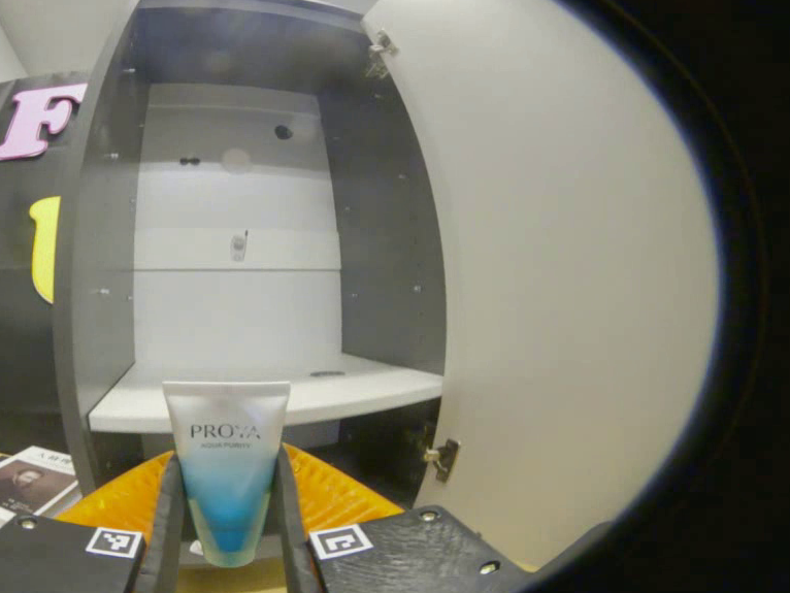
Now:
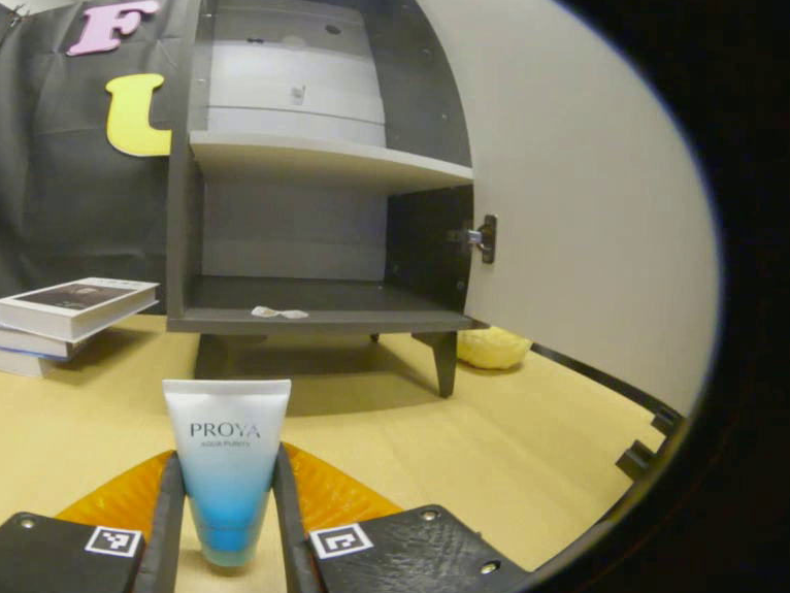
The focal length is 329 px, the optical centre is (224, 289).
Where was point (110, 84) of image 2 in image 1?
[34, 207]
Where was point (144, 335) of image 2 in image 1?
hidden
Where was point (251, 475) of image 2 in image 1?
moved
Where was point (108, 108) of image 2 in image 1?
[32, 242]
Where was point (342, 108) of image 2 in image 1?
[292, 256]
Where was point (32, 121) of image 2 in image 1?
out of view
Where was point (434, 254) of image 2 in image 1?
[397, 446]
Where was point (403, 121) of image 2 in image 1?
[364, 263]
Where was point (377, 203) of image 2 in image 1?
hidden
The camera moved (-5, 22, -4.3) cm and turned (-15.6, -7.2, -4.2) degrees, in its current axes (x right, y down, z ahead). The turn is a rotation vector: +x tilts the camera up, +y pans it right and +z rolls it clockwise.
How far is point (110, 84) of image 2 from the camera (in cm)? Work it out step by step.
In image 1: (34, 207)
Lens distortion: too large to triangulate
Estimated depth ≈ 75.6 cm
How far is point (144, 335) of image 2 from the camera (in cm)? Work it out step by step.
In image 1: hidden, so can't triangulate
Estimated depth ≈ 67.4 cm
